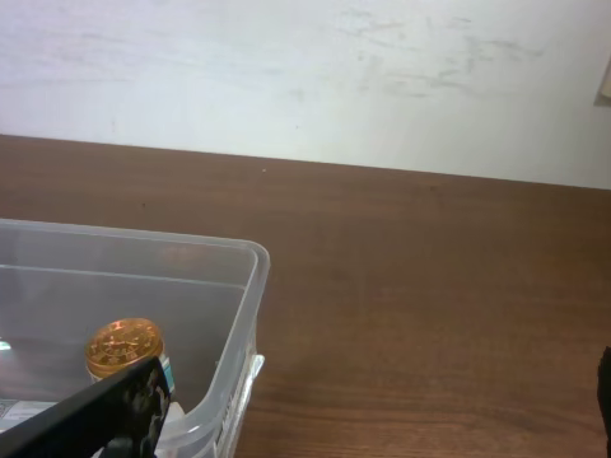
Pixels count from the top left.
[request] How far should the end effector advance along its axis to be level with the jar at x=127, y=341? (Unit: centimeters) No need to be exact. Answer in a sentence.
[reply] The axial distance from the jaws to the jar at x=127, y=341 is 12 centimeters.
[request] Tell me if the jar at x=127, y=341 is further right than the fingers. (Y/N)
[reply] N.
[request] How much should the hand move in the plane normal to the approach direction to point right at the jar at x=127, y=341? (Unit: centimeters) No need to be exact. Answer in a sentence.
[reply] The in-plane displacement from the gripper axis to the jar at x=127, y=341 amounts to 14 centimeters to the left and 9 centimeters down.
